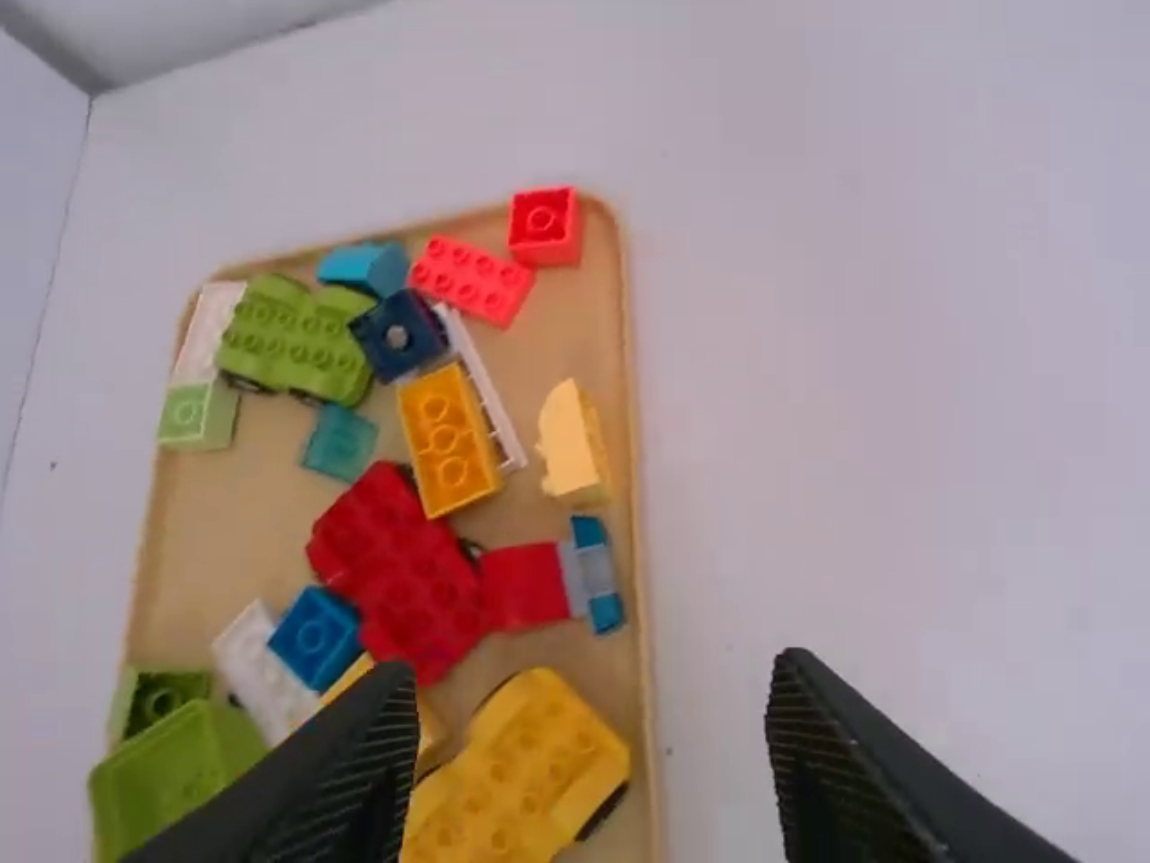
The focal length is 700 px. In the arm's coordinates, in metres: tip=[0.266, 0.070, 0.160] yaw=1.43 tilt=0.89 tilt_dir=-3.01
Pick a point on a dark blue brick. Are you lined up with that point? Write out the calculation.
Dark blue brick: pixel (398, 331)
Going straight down, the gripper lands at: (756, 711)
Gap right in the image ≈ -0.139 m
Gap up in the image ≈ 0.161 m
Image right, in the arm's axes = (cos(yaw), sin(yaw)) = (cos(1.43), sin(1.43)) = (0.140, 0.990)
Image up, in the arm's axes = (-sin(yaw), cos(yaw)) = (-0.990, 0.140)
Move = gap right · image right + gap up · image up = -0.139 · (0.140, 0.990) + 0.161 · (-0.990, 0.140) = (-0.179, -0.115) m
New position = tip + move = (0.266, 0.070) + (-0.179, -0.115) = (0.087, -0.045) m
Distance to move = √((-0.179)² + (-0.115)²) = 0.213 m
Lined up (within 0.02 m)? 0.213 ≥ 0.02, so no
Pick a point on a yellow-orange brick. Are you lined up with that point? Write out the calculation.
Yellow-orange brick: pixel (446, 437)
Going straight down, the gripper lands at: (756, 711)
Gap right in the image ≈ -0.119 m
Gap up in the image ≈ 0.113 m
Image right, in the arm's axes = (cos(yaw), sin(yaw)) = (cos(1.43), sin(1.43)) = (0.140, 0.990)
Image up, in the arm's axes = (-sin(yaw), cos(yaw)) = (-0.990, 0.140)
Move = gap right · image right + gap up · image up = -0.119 · (0.140, 0.990) + 0.113 · (-0.990, 0.140) = (-0.129, -0.102) m
New position = tip + move = (0.266, 0.070) + (-0.129, -0.102) = (0.137, -0.032) m
Distance to move = √((-0.129)² + (-0.102)²) = 0.164 m
Lined up (within 0.02 m)? 0.164 ≥ 0.02, so no
